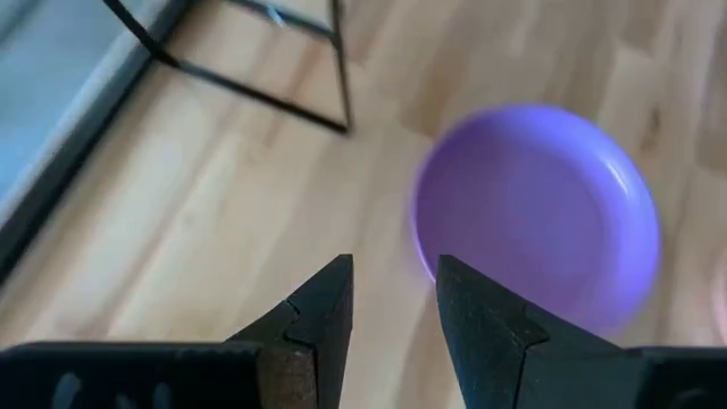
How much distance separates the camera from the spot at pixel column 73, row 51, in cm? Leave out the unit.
35.4

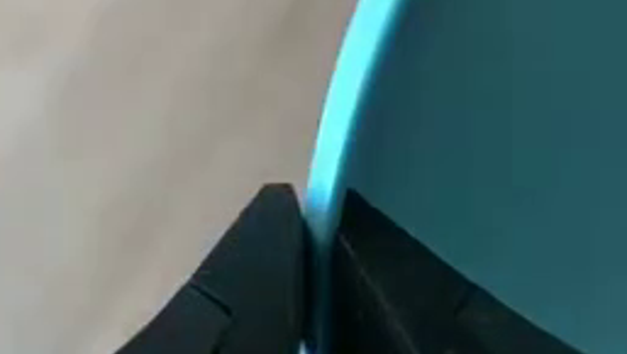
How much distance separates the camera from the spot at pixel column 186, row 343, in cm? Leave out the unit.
6.6

